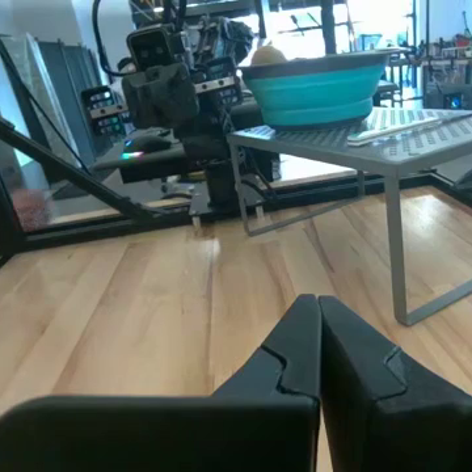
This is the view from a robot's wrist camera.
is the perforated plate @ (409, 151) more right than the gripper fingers Yes.
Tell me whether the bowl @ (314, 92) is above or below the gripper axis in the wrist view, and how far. Up 4.2 cm.
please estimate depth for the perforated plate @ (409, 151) 35.8 cm.
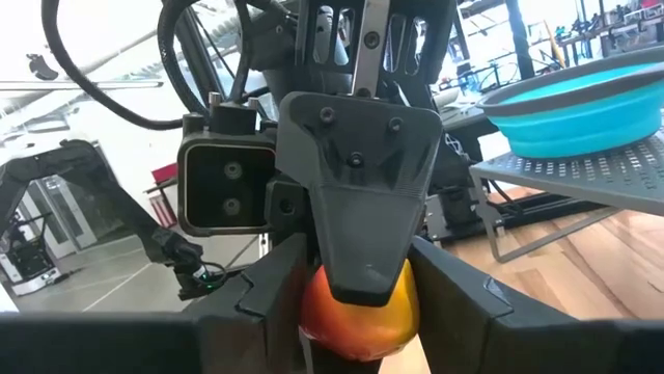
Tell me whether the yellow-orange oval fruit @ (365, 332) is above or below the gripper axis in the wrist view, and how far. Down 0.6 cm.
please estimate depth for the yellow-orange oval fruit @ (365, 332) 8.2 cm.
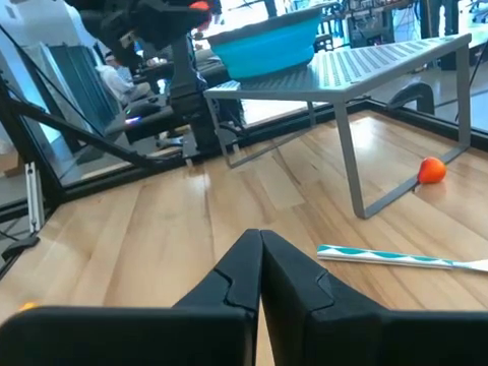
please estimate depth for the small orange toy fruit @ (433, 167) 40.3 cm.
